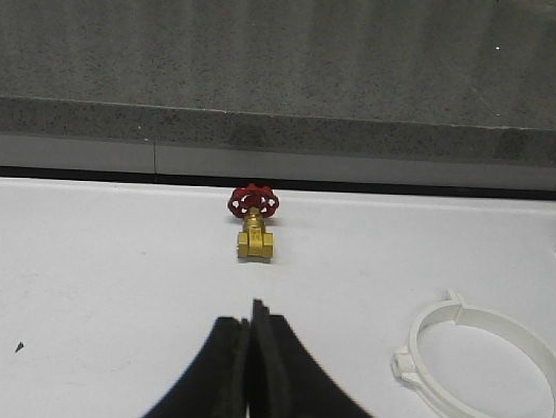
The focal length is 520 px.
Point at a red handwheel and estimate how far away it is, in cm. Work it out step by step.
Location: (251, 196)
Edge pixels: (229, 200), (278, 200)
Span in the image = 278 − 229 = 49 px
True span ≈ 5.1 cm
Distance = focal length × true span ÷ span in the image = 520 × 5.1 ÷ 49 = 54.1 cm
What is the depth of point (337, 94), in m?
0.580
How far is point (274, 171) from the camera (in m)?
0.598
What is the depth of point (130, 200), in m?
0.562
